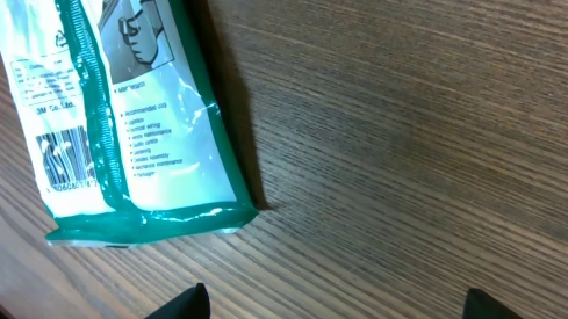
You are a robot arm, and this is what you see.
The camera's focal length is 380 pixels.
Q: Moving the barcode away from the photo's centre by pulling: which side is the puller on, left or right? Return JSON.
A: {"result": "left"}
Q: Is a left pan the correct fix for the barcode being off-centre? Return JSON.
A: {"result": "yes"}
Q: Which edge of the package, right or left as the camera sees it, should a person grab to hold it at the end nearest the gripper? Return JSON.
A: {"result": "right"}
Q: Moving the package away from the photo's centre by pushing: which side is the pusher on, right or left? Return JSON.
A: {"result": "right"}
